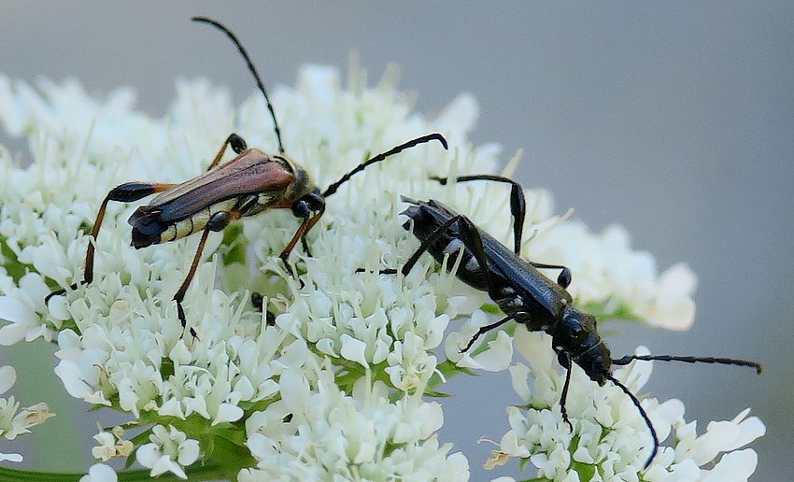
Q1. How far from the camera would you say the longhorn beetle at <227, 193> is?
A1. 7.4 cm

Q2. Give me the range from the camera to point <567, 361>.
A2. 7.5 cm

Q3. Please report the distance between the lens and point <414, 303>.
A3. 7.3 cm

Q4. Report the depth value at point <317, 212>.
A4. 7.9 cm

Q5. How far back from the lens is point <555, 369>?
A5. 7.7 cm

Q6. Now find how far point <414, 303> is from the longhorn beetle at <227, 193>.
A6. 1.1 cm

